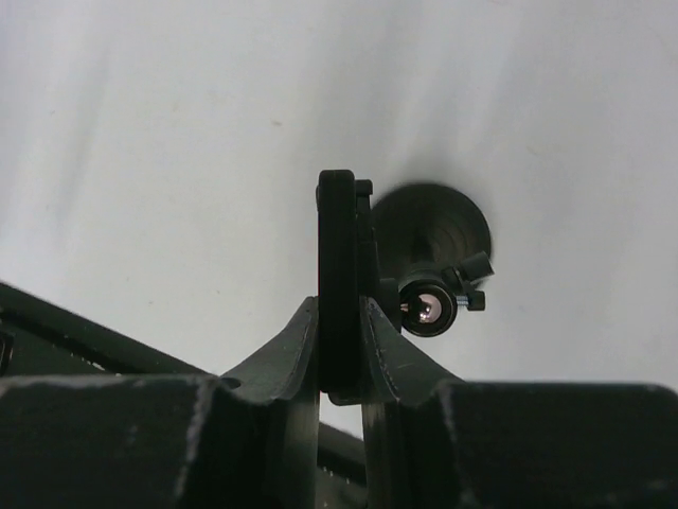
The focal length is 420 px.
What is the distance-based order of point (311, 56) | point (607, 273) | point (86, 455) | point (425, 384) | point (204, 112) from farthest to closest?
1. point (204, 112)
2. point (311, 56)
3. point (607, 273)
4. point (425, 384)
5. point (86, 455)

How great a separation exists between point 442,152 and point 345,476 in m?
0.31

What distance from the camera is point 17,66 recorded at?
427 mm

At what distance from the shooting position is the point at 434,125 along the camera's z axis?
34.9 cm

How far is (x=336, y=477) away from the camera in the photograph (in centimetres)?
39.0

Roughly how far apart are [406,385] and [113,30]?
0.47m

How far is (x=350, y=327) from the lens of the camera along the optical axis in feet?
0.42

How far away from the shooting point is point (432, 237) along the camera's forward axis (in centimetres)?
34.7

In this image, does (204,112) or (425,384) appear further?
(204,112)

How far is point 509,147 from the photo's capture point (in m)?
0.34

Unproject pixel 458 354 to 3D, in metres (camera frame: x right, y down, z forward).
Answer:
(0.099, 0.084, 0.359)

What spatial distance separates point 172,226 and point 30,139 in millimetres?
189

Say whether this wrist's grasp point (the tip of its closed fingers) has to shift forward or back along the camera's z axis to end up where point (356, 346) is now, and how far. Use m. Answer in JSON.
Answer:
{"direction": "back", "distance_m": 0.020}

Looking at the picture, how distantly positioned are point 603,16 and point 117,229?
471 millimetres

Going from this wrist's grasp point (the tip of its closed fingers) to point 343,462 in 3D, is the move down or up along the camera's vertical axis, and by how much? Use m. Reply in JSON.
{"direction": "down", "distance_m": 0.178}

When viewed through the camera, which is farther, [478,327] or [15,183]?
[15,183]

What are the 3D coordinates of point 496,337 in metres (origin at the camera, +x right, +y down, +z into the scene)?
(0.130, 0.068, 0.351)

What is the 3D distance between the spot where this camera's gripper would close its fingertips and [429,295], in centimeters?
5.4

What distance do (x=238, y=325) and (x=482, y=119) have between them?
286 mm

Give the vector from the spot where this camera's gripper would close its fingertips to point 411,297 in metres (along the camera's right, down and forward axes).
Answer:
(0.032, 0.001, 0.037)

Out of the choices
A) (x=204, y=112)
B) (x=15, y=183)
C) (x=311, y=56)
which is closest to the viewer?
(x=311, y=56)

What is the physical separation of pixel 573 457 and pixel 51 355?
0.54 m

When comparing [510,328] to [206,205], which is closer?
[510,328]

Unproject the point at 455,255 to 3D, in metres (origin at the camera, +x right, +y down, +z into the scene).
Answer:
(0.092, -0.002, 0.342)

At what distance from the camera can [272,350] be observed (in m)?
0.09

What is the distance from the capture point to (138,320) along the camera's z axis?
42.1 cm

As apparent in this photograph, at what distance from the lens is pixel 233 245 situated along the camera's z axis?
0.39 metres
